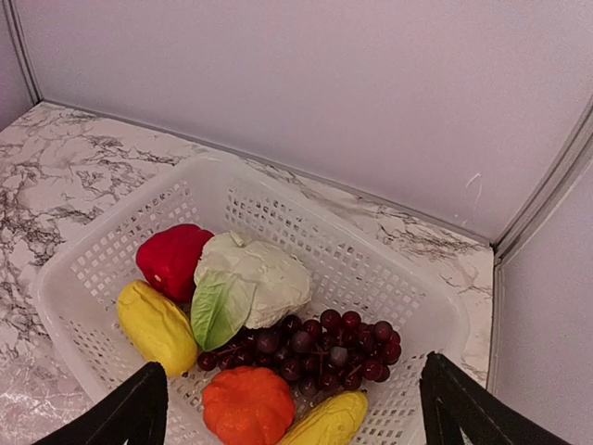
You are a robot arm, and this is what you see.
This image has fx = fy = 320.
In image terms, to be aligned with the gripper, the white basket seen at <215, 192> must travel to the right.
camera-frame move from the white basket seen at <215, 192> to the glossy red pepper seen at <168, 259>: 3.2 cm left, 7.2 cm down and 7.6 cm back
